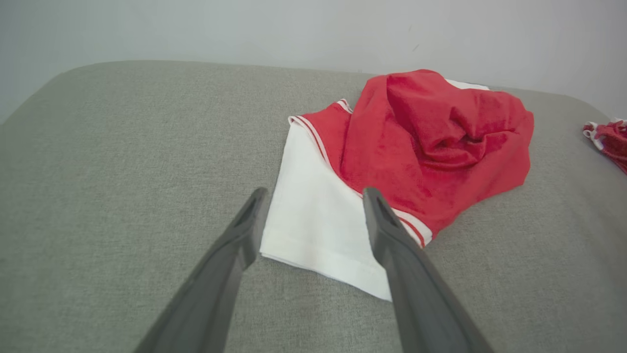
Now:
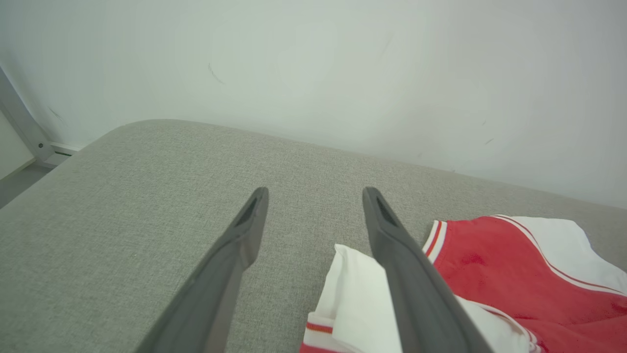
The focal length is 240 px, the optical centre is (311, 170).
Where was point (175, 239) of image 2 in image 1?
[150, 140]
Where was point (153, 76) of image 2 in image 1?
[72, 25]
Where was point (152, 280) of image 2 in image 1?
[140, 167]
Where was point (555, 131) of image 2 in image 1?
[461, 31]
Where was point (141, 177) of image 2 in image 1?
[99, 106]
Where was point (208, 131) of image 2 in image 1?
[151, 64]
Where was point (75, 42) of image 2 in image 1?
out of view
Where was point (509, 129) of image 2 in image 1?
[424, 34]
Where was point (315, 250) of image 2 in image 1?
[270, 130]
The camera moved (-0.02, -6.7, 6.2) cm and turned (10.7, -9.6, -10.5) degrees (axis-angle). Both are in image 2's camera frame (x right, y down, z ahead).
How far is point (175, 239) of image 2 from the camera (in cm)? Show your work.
Match in image 1: (150, 140)
Lens distortion: small
Without the rotation = (150, 140) rotated by (-10.7, 9.6, 10.5) degrees = (208, 163)
Parallax in y = 163 - 239 = -76 px
Pixels from centre = 163 - 170 = -7 px
Depth = (focal length * move down - pixels from centre * move ahead) / parallax = (240 * (-6.7) - (-7) * 6.2) / (-76) = (-1608 - (-43.4)) / (-76) = -1564.6 / (-76) = 20.6 cm
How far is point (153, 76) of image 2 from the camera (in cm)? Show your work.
Match in image 1: (72, 25)
Lens distortion: too large to triangulate
Depth: about 48.0 cm
